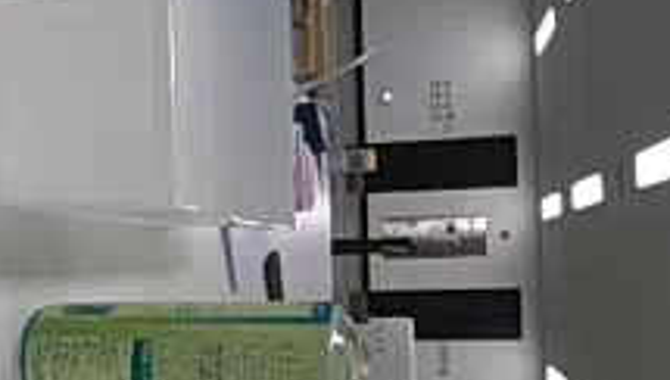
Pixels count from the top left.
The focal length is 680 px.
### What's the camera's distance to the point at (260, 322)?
10.4 in

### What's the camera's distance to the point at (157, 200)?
9.4 in

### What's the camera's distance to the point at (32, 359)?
10.8 in

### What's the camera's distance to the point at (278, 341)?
10.2 in

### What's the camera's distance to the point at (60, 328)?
10.9 in

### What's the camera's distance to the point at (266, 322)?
10.4 in

